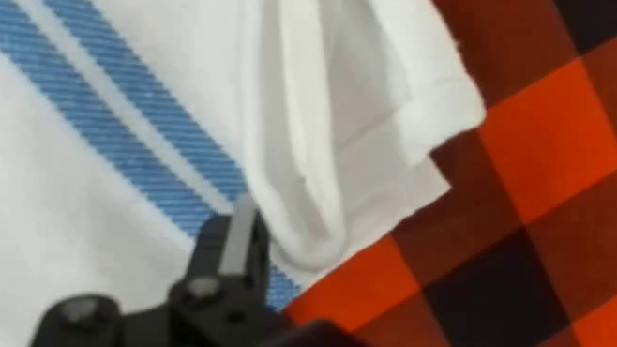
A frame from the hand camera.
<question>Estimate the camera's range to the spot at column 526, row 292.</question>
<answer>23.1 cm</answer>
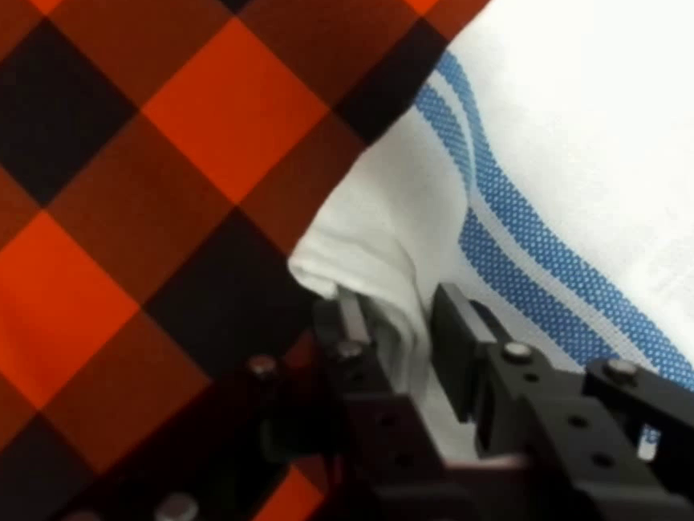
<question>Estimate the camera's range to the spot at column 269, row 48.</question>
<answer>17.4 cm</answer>
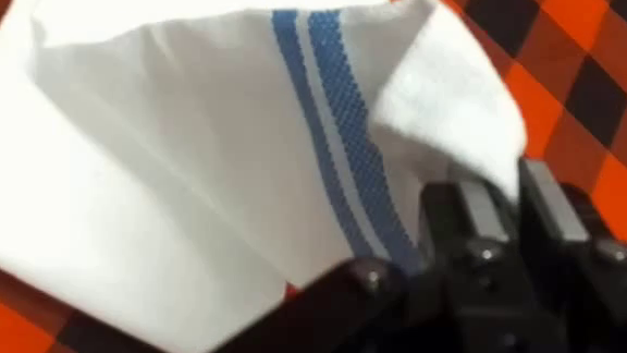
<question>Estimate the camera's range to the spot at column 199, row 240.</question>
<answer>32.5 cm</answer>
